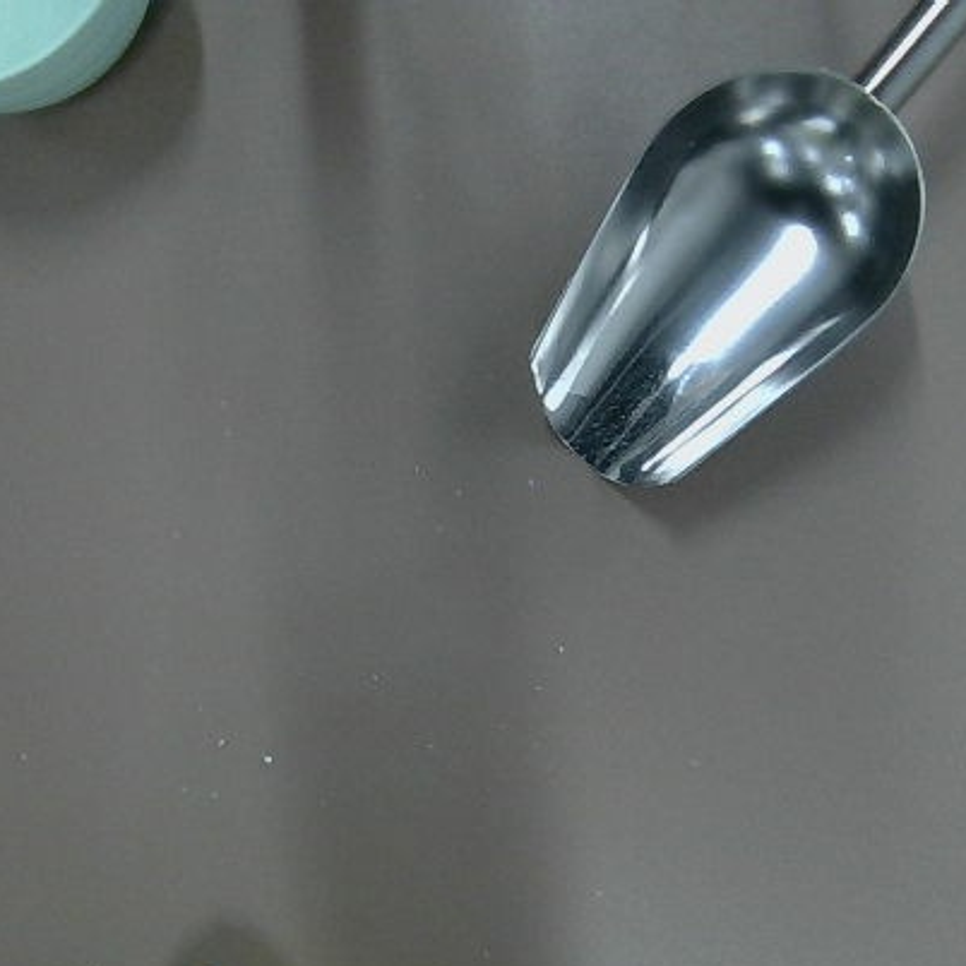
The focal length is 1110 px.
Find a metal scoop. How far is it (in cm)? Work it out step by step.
Pixel: (755, 241)
Edges: (673, 119), (872, 318)
Apparent size = sqrt((872 - 673)^2 + (318 - 119)^2) = 281 px
Physical size ≈ 9.7 cm
Distance = focal length * physical size / apparent size = 1110 * 9.7 / 281 = 38.3 cm
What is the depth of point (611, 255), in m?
0.392
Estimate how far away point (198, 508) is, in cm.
43.7
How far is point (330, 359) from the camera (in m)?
0.434
